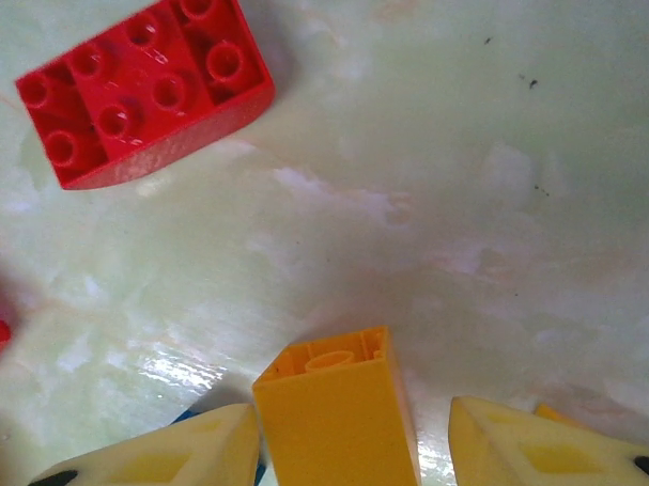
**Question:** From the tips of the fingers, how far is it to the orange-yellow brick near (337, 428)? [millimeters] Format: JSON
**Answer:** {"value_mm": 4}

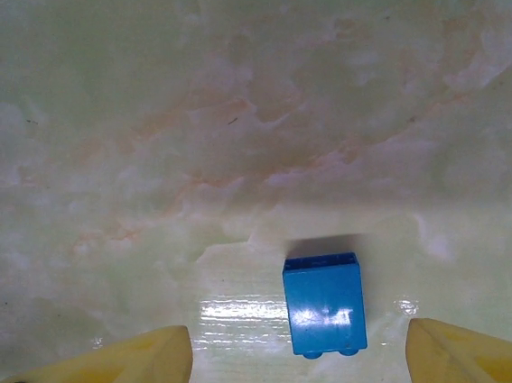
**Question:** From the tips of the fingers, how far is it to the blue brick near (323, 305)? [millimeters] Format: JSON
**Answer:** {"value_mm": 54}

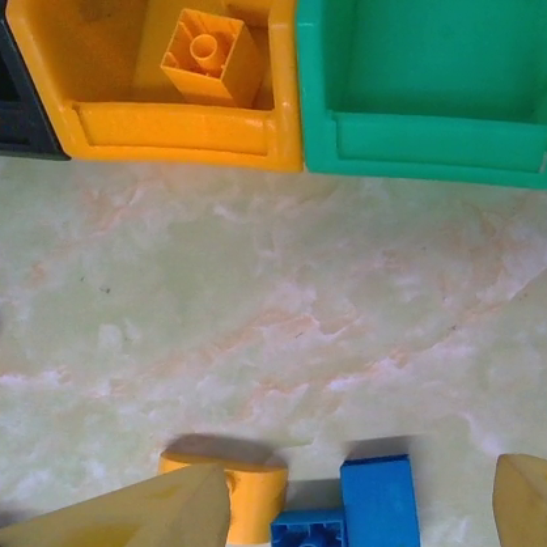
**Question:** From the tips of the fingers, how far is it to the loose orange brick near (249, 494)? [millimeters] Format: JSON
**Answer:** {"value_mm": 154}

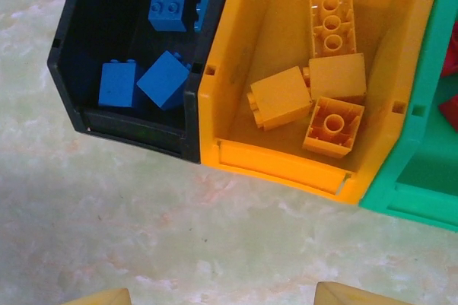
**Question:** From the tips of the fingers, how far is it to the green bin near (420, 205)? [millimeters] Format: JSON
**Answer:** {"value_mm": 167}

